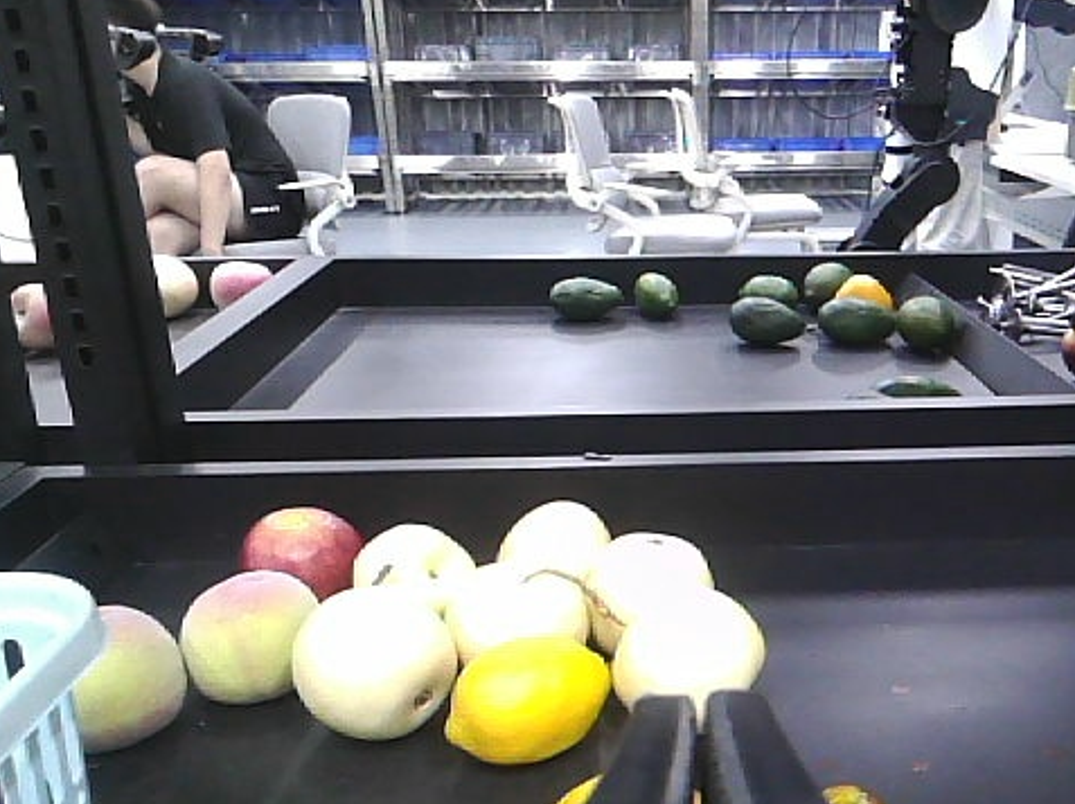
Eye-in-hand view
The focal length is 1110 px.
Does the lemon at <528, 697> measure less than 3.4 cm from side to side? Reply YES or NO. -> NO
